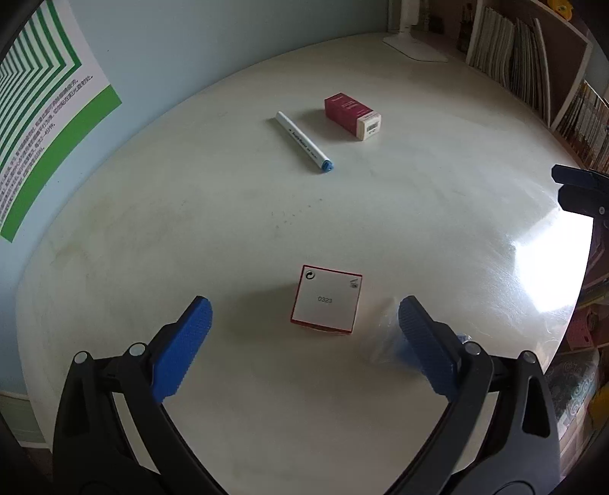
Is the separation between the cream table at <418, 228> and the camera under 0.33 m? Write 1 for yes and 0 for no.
1
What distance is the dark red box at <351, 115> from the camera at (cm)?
23.5 cm
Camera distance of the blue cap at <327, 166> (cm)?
23.1 cm
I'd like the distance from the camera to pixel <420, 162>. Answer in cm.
23.0 cm
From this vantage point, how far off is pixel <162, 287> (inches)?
8.0 in
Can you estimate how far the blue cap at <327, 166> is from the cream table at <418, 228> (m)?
0.108 m
